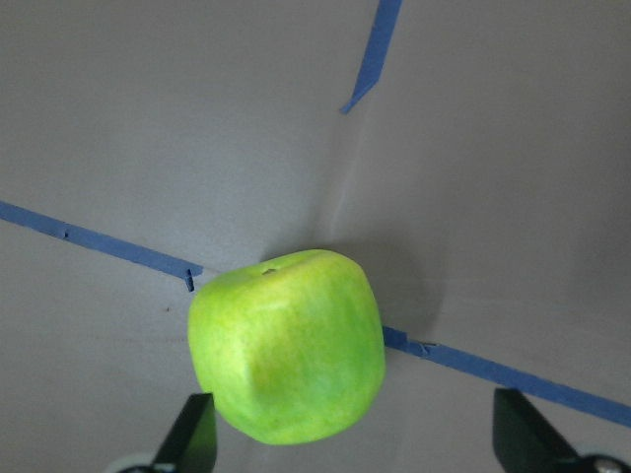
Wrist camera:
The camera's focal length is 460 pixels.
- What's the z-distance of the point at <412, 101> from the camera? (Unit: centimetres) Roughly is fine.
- 20 centimetres
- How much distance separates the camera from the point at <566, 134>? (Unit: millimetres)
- 187 millimetres
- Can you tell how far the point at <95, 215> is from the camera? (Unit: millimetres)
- 235 millimetres
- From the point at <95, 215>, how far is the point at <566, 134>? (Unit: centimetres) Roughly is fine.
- 22 centimetres
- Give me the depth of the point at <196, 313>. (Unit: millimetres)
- 171 millimetres
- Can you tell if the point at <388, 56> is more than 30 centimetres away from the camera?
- no
